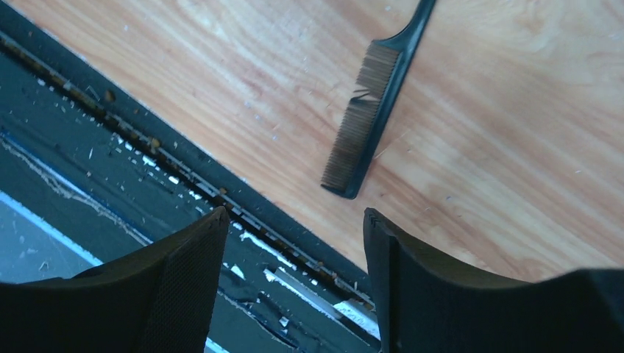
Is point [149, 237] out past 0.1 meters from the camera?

yep

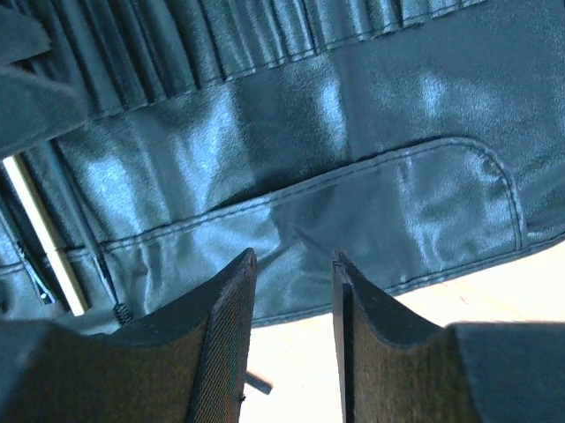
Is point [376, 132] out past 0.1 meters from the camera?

yep

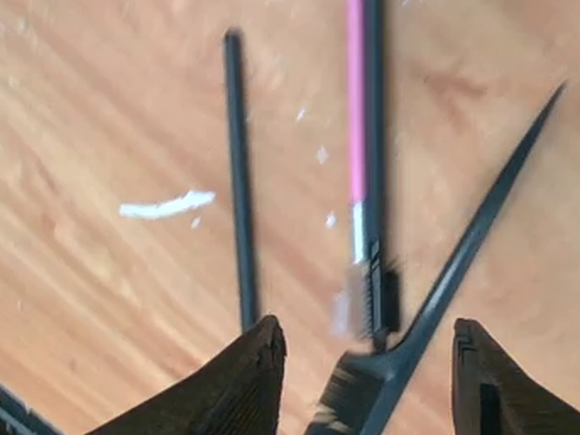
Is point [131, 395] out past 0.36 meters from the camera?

nope

